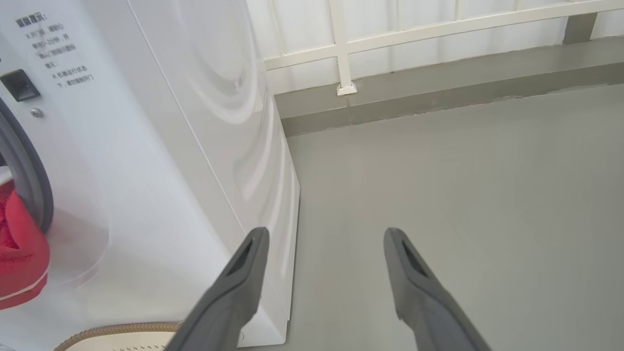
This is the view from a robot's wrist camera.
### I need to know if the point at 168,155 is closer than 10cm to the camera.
No

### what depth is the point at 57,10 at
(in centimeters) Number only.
19.2

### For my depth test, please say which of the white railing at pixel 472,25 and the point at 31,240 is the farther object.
white railing at pixel 472,25

